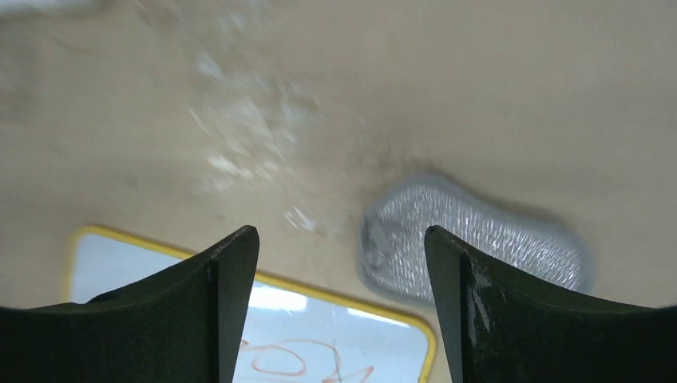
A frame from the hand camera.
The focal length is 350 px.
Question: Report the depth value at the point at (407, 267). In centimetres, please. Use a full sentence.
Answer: The point at (407, 267) is at a depth of 25.0 centimeters.

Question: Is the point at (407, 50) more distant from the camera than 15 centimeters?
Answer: yep

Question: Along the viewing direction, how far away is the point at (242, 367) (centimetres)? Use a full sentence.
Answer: Along the camera's viewing axis, the point at (242, 367) is 27.3 centimeters out.

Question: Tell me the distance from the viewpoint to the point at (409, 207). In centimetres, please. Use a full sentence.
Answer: The camera is separated from the point at (409, 207) by 24.6 centimeters.

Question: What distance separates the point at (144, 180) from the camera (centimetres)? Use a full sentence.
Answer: Looking through the camera, the point at (144, 180) is about 27.0 centimeters away.

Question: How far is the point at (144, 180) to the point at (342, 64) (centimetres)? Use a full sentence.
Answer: The vector from the point at (144, 180) to the point at (342, 64) has a length of 17.7 centimeters.

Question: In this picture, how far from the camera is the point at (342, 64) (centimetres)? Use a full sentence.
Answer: The depth at the point at (342, 64) is 24.2 centimeters.

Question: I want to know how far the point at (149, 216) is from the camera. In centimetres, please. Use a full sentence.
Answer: From the lens, the point at (149, 216) is about 27.3 centimeters away.

